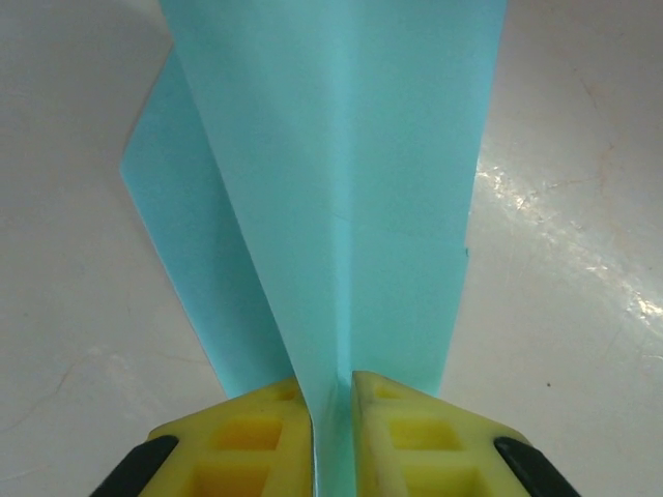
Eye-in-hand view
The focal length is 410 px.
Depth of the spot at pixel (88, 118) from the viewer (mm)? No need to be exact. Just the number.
124
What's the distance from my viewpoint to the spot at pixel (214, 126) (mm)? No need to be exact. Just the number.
119
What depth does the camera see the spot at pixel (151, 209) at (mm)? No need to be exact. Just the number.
114
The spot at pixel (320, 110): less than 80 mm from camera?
no
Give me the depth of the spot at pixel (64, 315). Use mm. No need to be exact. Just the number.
108
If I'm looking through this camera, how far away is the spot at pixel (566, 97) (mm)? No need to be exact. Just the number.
113
